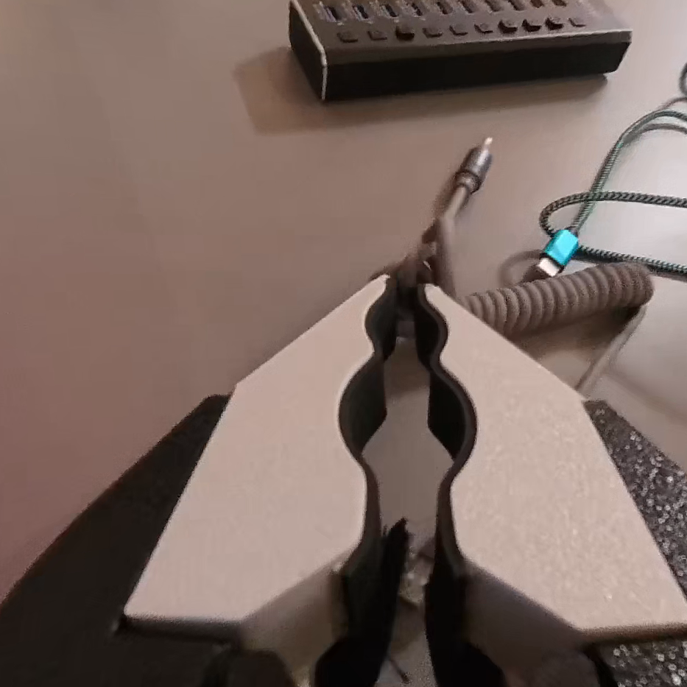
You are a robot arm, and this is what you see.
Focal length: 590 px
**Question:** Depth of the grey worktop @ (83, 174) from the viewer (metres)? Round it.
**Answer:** 0.23m from the camera.

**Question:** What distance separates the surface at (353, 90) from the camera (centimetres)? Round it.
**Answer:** Close to 27cm.

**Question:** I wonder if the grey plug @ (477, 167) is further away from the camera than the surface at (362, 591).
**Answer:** Yep

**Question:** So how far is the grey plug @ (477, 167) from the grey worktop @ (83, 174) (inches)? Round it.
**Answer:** Just about 6in.

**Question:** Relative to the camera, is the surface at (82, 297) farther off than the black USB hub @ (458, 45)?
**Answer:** Nope

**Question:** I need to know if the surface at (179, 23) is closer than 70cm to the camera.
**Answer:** Yep

